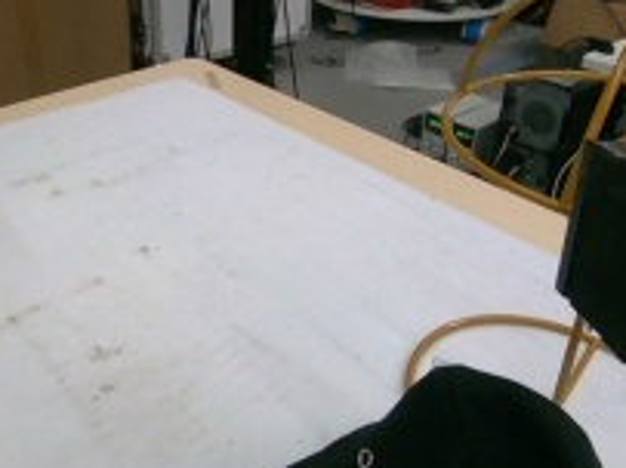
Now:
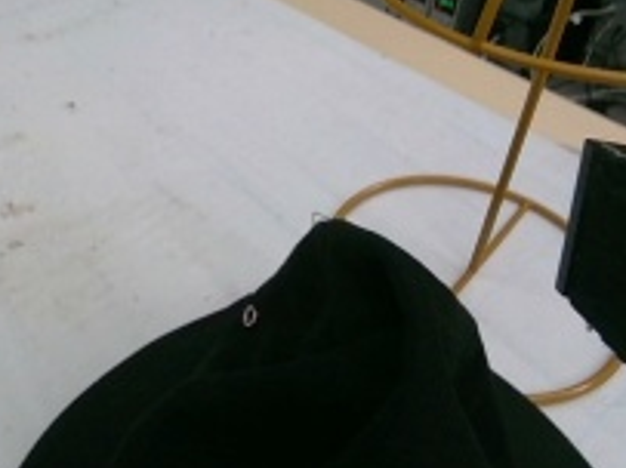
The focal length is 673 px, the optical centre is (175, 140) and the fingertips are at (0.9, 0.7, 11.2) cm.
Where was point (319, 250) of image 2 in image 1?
[442, 395]
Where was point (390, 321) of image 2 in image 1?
[545, 458]
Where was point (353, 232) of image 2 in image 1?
[476, 377]
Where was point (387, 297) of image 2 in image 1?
[535, 440]
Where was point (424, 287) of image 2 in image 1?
[569, 431]
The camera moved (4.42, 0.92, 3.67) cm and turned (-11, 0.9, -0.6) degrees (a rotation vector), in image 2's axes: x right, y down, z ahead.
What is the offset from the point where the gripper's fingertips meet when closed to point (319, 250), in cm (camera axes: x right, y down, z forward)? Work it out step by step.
Same point in image 1: (442, 395)
Lens distortion: small
Without the rotation = (442, 395) rotated by (11, -0.9, 0.6) degrees = (415, 257)
Shift in x = 415 - 319 = 96 px
Pixels from centre = 415 - 175 = 240 px
Depth = (focal length * move right - pixels from centre * move ahead) / shift = (673 * 4.42 - 240 * 3.67) / 96 = (2974.66 - 880.8) / 96 = 2093.86 / 96 = 21.8 cm
Right of the camera = (x - centre x) * depth / focal length = (319 - 175) * 21.8 / 673 = 4.7 cm
Down from the camera = (y - centre y) * depth / focal length = (250 - 140) * 21.8 / 673 = 3.6 cm
From the fingertips = (right, down, depth) - fingertips = (4.7, 3.6, 21.8) - (0.9, 0.7, 11.2) = (3.8, 2.9, 10.6) cm
If I closed now, would that point be between the fingertips? no
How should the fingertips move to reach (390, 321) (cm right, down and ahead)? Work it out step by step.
Same point in image 1: (545, 458)
Lens distortion: small
Without the rotation = (545, 458) rotated by (11, -0.9, 0.6) degrees = (505, 313)
Shift in x = 505 - 390 = 115 px
Pixels from centre = 505 - 175 = 330 px
Depth = (focal length * move right - pixels from centre * move ahead) / shift = (673 * 4.42 - 330 * 3.67) / 115 = (2974.66 - 1211.1) / 115 = 1763.56 / 115 = 15.3 cm
Right of the camera = (x - centre x) * depth / focal length = (390 - 175) * 15.3 / 673 = 4.9 cm
Down from the camera = (y - centre y) * depth / focal length = (321 - 140) * 15.3 / 673 = 4.1 cm
From the fingertips = (right, down, depth) - fingertips = (4.9, 4.1, 15.3) - (0.9, 0.7, 11.2) = (4.0, 3.4, 4.1) cm
If I closed now, would that point be between the fingertips? no
